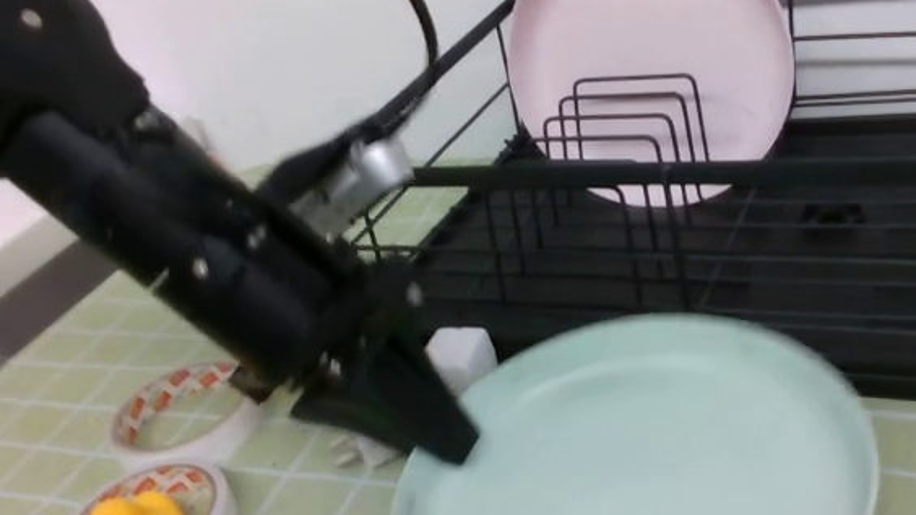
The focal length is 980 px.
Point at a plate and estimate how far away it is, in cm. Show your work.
Position in the image: (647, 510)
Opposite edges: (395, 503), (872, 503)
Size in the image = 872 - 395 = 477 px
True size: about 20.5 cm
Distance from the camera = focal length * true size / size in the image = 980 * 20.5 / 477 = 42.1 cm
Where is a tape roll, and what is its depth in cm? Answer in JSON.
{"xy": [200, 489], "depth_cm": 51.6}
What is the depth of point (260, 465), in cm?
52.9
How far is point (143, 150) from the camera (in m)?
0.352
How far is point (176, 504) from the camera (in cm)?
50.9
